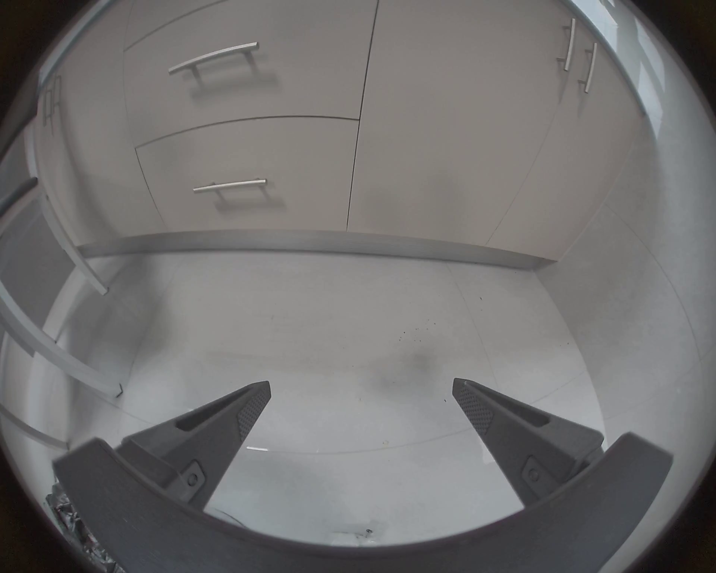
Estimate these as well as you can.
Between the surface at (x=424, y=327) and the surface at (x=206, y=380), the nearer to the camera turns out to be the surface at (x=206, y=380).
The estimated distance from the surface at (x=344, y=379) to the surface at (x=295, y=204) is 0.344 m.
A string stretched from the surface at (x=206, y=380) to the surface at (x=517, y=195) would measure 0.751 m.
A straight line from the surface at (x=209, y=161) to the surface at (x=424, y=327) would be 0.550 m long.
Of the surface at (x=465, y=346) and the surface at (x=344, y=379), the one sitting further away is the surface at (x=465, y=346).
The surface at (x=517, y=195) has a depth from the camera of 0.340 m.
